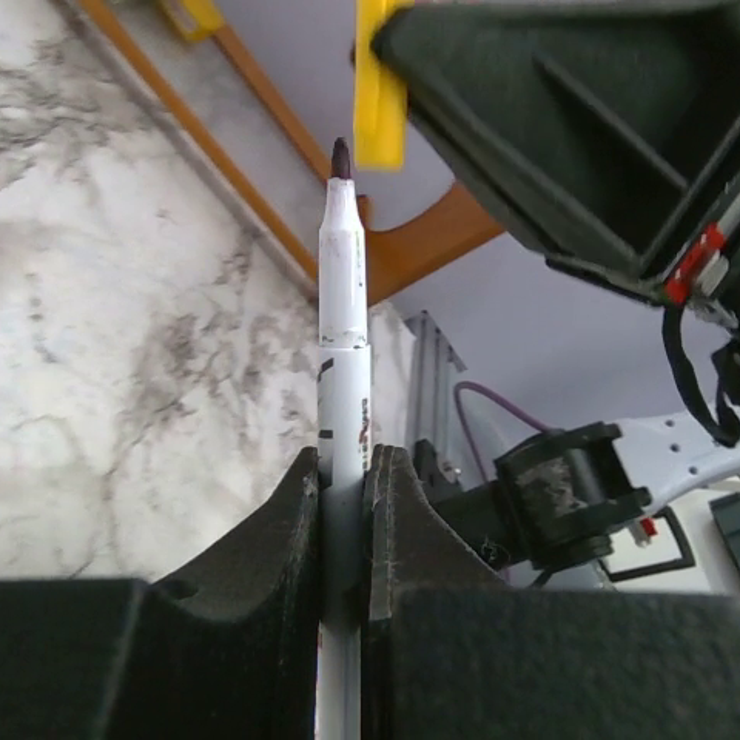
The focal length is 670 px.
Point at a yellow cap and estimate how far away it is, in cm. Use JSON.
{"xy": [380, 88], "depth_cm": 13.9}
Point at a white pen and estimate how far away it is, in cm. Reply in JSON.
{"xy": [343, 293], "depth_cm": 12.0}
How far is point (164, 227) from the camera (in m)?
0.381
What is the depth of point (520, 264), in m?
0.715
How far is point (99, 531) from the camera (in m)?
0.251
